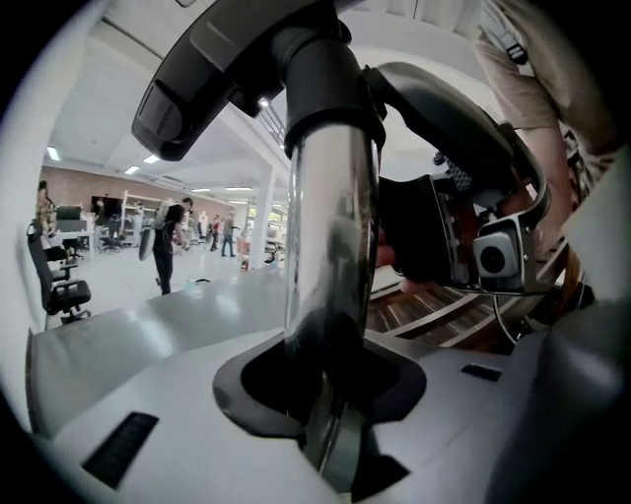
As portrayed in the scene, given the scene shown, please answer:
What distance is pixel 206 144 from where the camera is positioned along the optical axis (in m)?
2.270

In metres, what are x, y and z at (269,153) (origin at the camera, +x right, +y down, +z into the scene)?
(-0.948, -2.106, 2.692)

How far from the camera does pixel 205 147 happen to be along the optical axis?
7.791 feet

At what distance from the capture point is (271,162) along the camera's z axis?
2.875 metres

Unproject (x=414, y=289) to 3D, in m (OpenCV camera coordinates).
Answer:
(0.097, 0.036, 0.128)

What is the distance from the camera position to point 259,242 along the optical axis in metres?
3.185

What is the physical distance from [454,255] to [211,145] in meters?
3.931

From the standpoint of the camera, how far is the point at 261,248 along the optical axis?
10.702ft

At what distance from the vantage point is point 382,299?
535 mm

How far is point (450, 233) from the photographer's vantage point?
0.361 ft

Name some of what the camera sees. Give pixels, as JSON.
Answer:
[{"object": "chrome wand", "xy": [331, 226]}]

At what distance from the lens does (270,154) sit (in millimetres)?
2731
